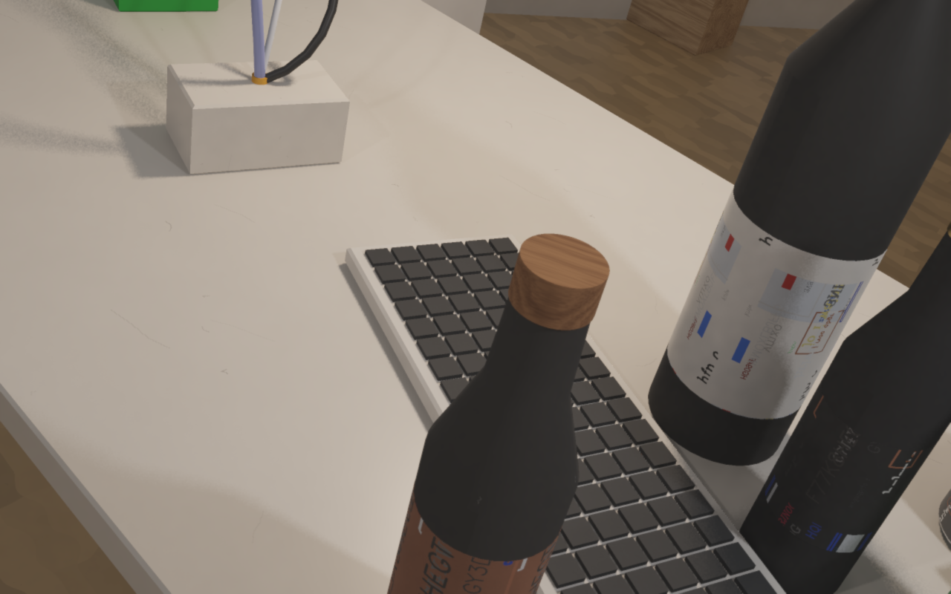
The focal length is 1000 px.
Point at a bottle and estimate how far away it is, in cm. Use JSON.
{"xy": [507, 438], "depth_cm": 34.6}
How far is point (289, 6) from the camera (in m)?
1.022
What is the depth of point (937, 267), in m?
0.438
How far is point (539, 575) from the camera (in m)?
0.391
